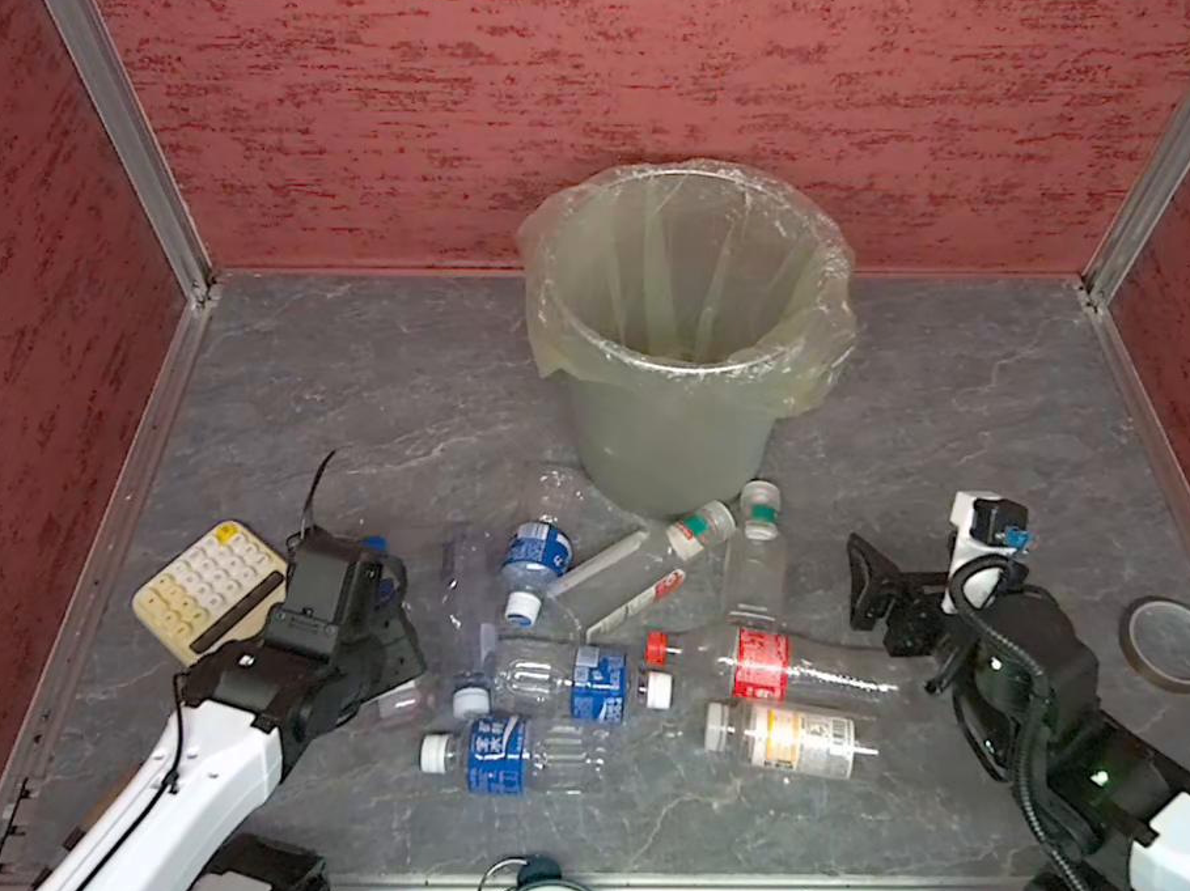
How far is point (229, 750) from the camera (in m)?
0.54
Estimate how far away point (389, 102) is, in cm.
107.0
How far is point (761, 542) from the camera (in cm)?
97.2
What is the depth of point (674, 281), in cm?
102.7
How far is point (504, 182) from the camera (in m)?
1.15
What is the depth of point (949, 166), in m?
1.14
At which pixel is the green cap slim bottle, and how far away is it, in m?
(634, 565), 0.967 m
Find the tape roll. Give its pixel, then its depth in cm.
(1169, 636), 93.6 cm
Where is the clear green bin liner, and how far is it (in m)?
(737, 276), 0.980 m
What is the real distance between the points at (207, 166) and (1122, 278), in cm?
116.7
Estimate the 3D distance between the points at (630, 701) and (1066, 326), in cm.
74.9
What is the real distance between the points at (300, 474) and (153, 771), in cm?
55.2
